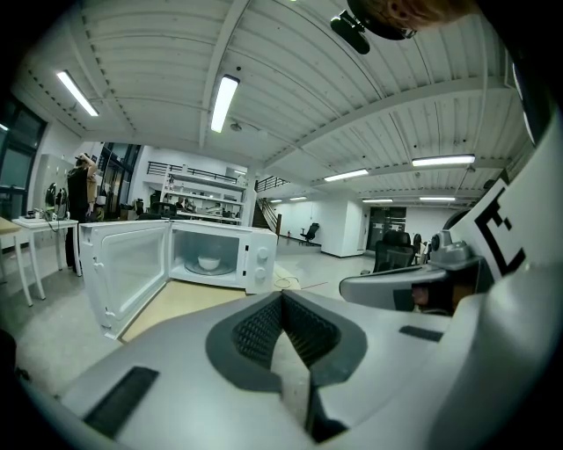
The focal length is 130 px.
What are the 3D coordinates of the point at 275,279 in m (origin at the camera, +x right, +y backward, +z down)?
(-0.031, -0.696, 0.293)

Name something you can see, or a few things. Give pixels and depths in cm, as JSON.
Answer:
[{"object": "bowl", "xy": [208, 261], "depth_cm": 53.4}]

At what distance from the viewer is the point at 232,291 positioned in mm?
497

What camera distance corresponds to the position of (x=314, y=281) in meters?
2.662

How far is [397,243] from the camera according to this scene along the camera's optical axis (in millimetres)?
1364

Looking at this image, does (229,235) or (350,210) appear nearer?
(229,235)

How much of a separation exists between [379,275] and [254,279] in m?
0.457

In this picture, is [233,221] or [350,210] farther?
[350,210]

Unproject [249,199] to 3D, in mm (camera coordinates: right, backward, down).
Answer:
(-904, -3659, -750)

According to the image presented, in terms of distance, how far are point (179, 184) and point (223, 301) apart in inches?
128.69

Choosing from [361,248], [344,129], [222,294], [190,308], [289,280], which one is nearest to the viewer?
[190,308]

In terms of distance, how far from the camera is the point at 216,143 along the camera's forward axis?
9.525 ft

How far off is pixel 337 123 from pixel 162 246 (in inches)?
106.10

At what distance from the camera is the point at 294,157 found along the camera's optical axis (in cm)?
334.9

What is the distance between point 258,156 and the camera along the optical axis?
3583 millimetres

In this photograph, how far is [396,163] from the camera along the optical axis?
2.603 metres

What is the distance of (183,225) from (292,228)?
212.61 inches

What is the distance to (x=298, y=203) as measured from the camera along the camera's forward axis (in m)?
5.699
